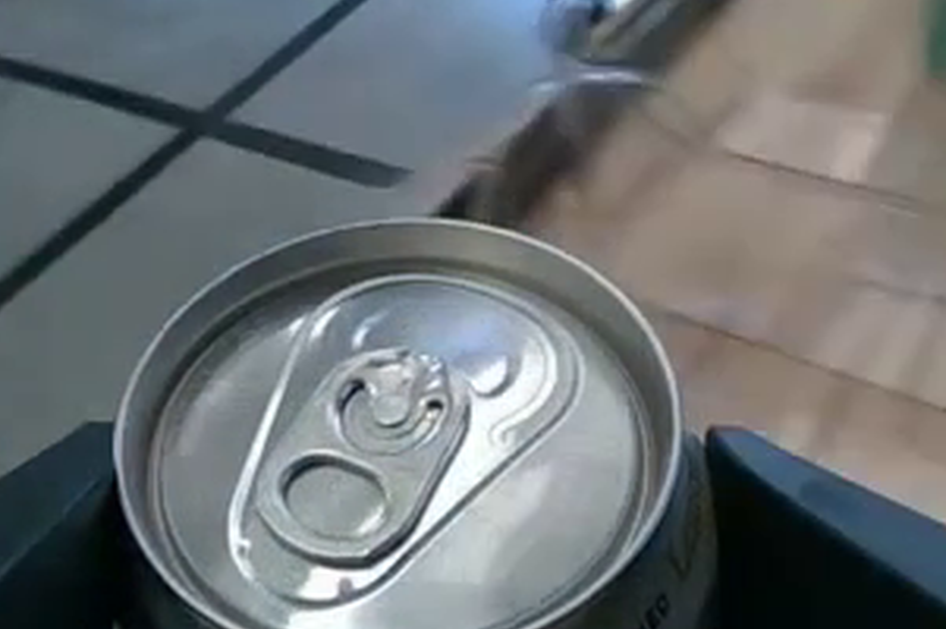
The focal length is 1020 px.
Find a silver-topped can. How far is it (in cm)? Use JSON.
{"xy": [416, 482], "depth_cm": 9.3}
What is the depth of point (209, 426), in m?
0.10
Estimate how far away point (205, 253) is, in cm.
187.3
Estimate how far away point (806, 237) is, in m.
0.39
